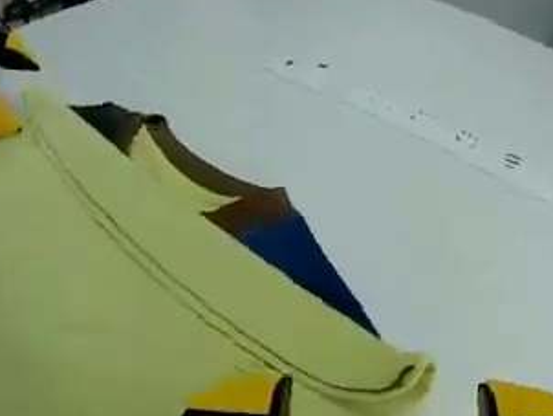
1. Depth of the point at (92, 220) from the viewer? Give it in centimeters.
19.5 cm
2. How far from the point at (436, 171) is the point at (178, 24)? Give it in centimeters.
38.2 cm
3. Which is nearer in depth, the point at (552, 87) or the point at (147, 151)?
The point at (147, 151)
